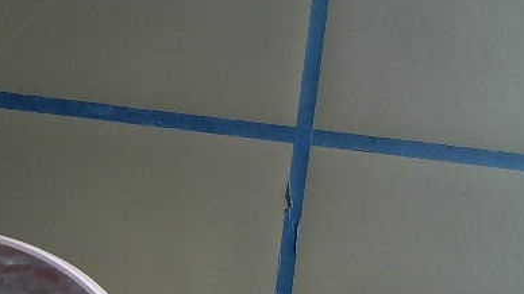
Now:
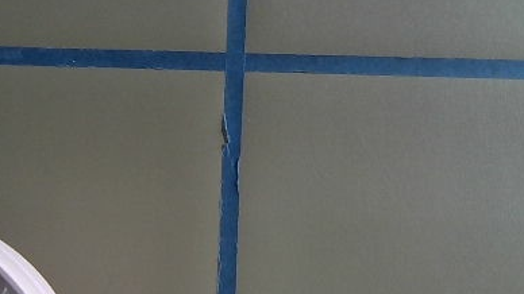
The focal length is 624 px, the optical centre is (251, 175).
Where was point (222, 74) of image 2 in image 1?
[290, 146]
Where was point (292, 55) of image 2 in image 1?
[354, 135]
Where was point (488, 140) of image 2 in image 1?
[521, 226]
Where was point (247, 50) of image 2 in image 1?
[315, 127]
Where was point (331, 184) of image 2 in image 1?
[380, 252]
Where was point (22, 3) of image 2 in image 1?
[118, 66]
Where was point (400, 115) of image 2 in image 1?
[445, 196]
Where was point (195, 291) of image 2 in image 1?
out of view
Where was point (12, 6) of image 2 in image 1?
[109, 68]
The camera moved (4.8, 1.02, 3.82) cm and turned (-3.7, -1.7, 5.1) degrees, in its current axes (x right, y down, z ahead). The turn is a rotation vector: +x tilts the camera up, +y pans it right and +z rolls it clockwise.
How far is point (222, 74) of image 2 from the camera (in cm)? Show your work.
In image 1: (290, 146)
Lens distortion: small
With the camera's turn undone = (290, 146) rotated by (3.7, 1.7, -5.1) degrees = (304, 101)
Parallax in x = 304 − 222 = 82 px
Pixels from centre = 304 − 251 = 53 px
Depth = (focal length × move right − pixels from centre × move ahead) ÷ parallax = (624 × 4.8 − 53 × 3.82) ÷ 82 = (2995.2 − 202.46) ÷ 82 = 2792.74 ÷ 82 = 34.1 cm
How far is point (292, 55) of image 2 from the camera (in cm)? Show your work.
In image 1: (354, 135)
Lens distortion: small
With the camera's turn undone = (354, 135) rotated by (3.7, 1.7, -5.1) degrees = (368, 84)
Parallax in x = 368 − 292 = 76 px
Pixels from centre = 368 − 251 = 117 px
Depth = (focal length × move right − pixels from centre × move ahead) ÷ parallax = (624 × 4.8 − 117 × 3.82) ÷ 76 = (2995.2 − 446.94) ÷ 76 = 2548.26 ÷ 76 = 33.5 cm
